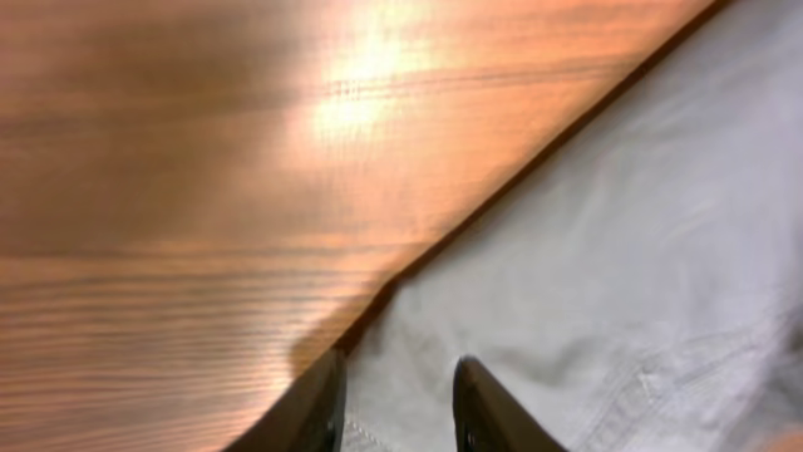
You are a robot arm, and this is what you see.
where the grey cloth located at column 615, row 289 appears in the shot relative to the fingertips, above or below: Above
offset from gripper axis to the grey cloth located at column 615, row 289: Right: 12.1 cm; down: 6.1 cm
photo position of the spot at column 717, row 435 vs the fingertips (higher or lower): Lower
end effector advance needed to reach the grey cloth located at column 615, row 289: 12.0 cm
